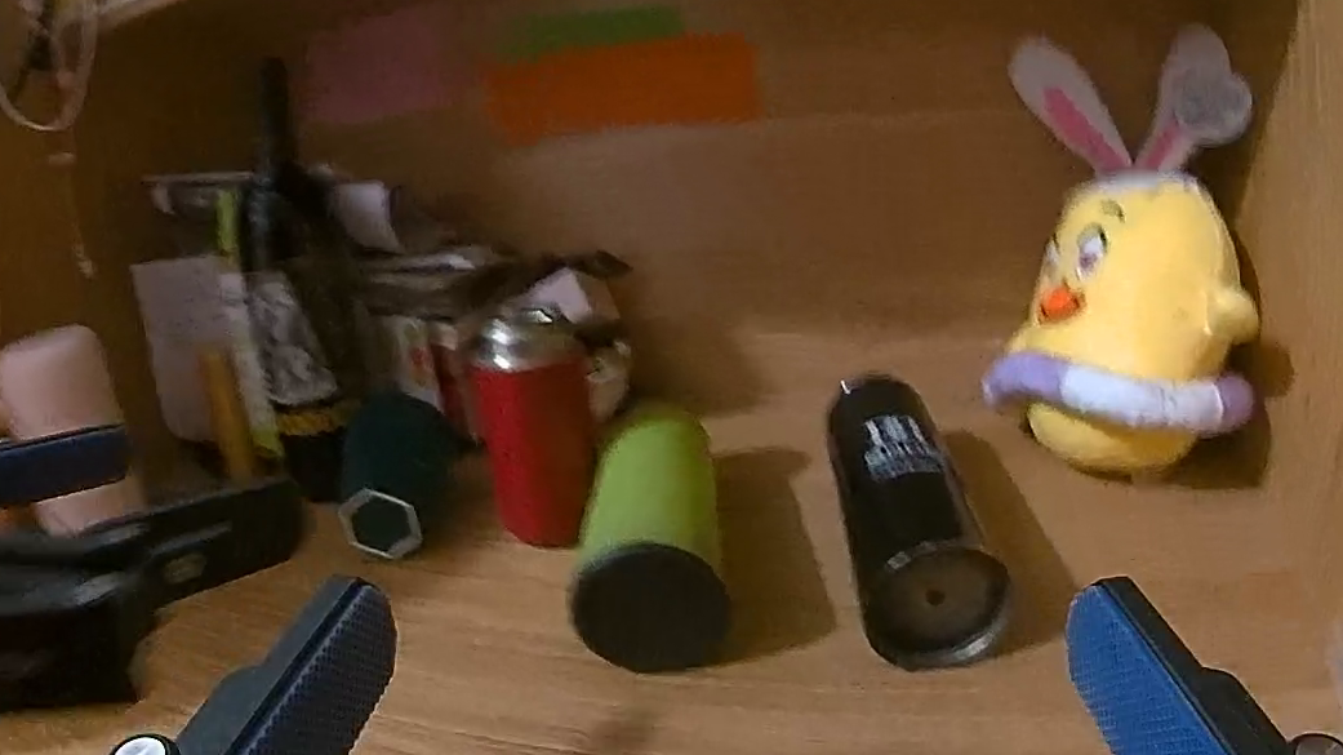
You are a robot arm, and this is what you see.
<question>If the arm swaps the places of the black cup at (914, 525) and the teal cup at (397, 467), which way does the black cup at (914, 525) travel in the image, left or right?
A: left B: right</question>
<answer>A</answer>
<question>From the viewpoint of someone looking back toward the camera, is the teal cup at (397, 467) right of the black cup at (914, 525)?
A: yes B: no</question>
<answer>A</answer>
